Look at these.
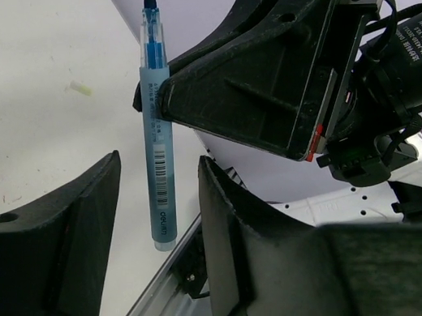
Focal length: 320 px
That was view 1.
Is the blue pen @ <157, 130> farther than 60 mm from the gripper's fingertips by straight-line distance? no
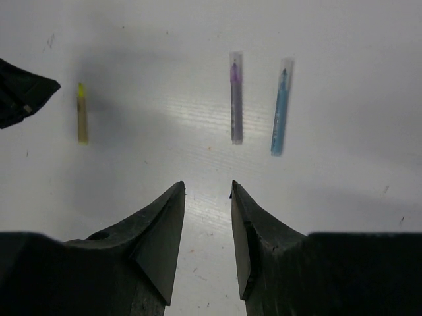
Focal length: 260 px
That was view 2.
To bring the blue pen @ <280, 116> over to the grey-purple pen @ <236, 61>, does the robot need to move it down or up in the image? up
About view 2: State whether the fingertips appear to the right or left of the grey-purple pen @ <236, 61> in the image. left
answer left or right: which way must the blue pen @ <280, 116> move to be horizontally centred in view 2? left
